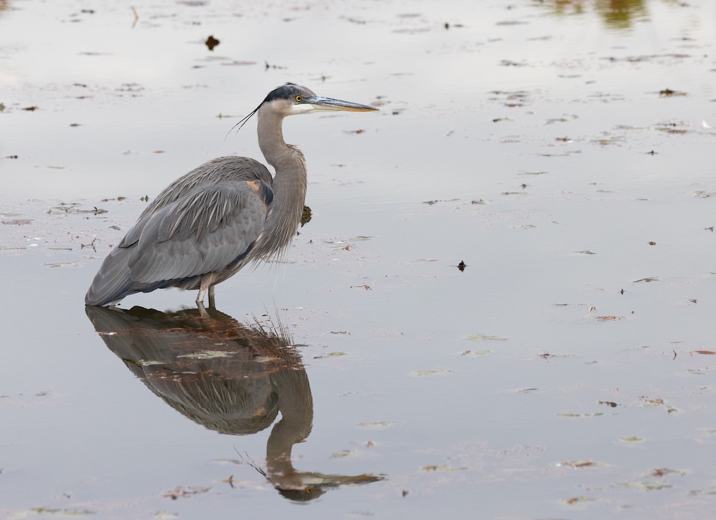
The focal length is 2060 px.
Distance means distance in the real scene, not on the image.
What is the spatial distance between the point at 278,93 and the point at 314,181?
4614 millimetres

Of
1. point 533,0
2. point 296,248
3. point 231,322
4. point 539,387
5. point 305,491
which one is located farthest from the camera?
point 533,0

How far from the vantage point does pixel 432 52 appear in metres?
31.4

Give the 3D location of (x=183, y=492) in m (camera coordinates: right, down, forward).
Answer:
(-0.76, 1.01, 8.97)

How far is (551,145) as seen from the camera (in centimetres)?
2133

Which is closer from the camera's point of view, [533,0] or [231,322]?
[231,322]

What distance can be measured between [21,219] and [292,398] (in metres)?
7.39

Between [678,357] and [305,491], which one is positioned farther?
[678,357]

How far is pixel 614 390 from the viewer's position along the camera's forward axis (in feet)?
35.2

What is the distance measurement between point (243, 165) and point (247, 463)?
18.5 feet

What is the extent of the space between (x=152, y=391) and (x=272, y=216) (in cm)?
374

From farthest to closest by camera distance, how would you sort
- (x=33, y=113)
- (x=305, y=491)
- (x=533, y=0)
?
(x=533, y=0), (x=33, y=113), (x=305, y=491)

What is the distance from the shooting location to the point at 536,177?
19.3m

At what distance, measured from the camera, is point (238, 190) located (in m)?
14.7

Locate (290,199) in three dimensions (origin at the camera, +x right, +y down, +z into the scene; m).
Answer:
(-0.50, -0.45, 15.23)

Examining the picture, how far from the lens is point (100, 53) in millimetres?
33719

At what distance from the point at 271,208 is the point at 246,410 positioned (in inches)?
170

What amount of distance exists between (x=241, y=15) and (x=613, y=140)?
21232mm

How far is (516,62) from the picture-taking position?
29812mm

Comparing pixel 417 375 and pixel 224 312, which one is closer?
pixel 417 375

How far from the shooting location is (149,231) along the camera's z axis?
1457cm

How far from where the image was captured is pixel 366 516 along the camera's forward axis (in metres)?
8.52

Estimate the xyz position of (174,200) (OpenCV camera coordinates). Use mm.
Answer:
(-1326, -431, 14906)
